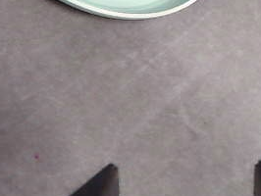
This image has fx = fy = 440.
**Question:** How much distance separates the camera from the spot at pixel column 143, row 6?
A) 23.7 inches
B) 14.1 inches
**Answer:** B

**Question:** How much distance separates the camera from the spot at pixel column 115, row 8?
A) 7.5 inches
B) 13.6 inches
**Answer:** B

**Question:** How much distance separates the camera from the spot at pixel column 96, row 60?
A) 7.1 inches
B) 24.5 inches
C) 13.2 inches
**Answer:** C

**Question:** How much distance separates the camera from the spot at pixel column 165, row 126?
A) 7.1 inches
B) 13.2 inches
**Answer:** B

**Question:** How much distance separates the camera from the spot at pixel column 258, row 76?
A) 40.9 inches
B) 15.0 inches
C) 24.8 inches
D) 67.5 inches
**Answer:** B

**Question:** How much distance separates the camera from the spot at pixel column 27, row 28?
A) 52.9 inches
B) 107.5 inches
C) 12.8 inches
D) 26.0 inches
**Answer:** C

